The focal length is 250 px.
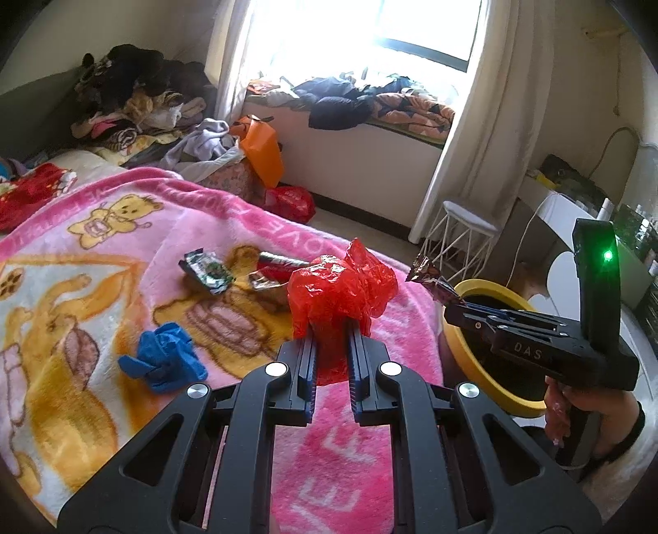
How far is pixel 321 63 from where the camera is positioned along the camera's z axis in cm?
167.0

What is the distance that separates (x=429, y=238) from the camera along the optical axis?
1262mm

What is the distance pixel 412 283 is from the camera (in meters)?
0.40

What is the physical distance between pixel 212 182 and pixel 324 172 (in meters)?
0.73

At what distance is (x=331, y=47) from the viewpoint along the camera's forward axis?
5.473 ft

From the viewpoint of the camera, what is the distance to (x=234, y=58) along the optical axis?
1.21 meters

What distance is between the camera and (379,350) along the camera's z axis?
88mm

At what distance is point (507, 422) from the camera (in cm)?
4.6

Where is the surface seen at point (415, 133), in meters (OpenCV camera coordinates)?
(0.499, -0.741, 1.272)

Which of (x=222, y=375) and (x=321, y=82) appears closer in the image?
(x=222, y=375)

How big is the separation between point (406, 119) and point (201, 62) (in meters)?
1.58

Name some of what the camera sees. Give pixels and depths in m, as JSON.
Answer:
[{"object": "blue glove", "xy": [162, 357], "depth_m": 0.174}, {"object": "crumpled red plastic bag", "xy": [339, 289], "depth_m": 0.108}, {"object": "green wrapper", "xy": [205, 273], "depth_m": 0.304}, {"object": "pink blanket", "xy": [247, 229], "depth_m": 0.396}, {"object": "red can", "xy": [279, 263], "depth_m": 0.340}]

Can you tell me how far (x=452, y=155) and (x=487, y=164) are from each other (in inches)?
10.42

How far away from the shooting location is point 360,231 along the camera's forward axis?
1613mm

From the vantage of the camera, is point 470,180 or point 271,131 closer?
point 470,180

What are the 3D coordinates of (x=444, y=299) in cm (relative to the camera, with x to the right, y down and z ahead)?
(10.4, 3.4, 21.0)

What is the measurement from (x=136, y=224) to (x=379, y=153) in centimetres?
137.2

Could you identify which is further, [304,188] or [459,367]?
[304,188]
